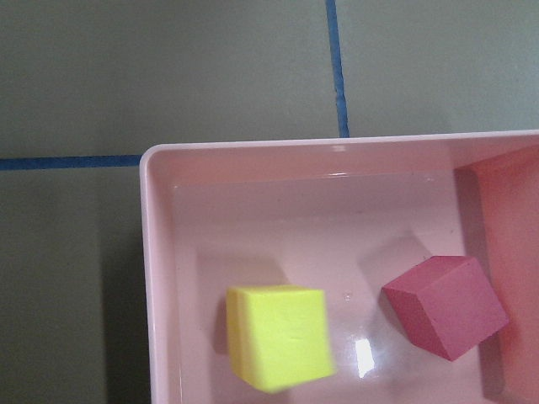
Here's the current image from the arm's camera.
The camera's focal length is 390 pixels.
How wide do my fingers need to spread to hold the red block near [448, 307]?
Maybe 82 millimeters.
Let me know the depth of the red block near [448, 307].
Roughly 311 millimeters from the viewpoint.
